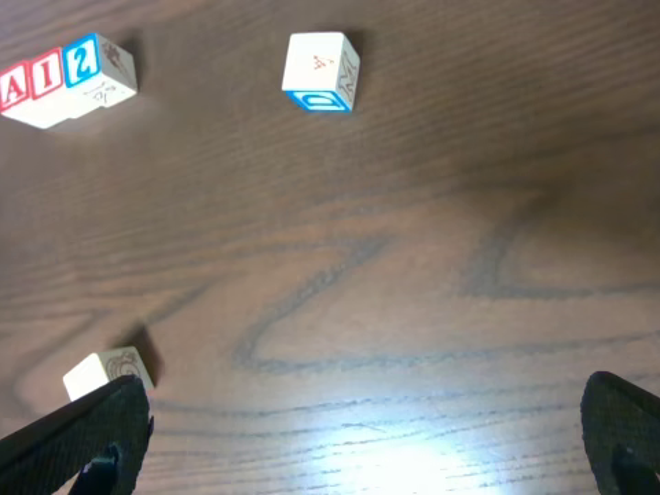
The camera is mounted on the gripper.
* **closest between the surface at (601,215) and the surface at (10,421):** The surface at (601,215)
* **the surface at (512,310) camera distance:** 20.6 cm
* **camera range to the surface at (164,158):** 29.2 cm
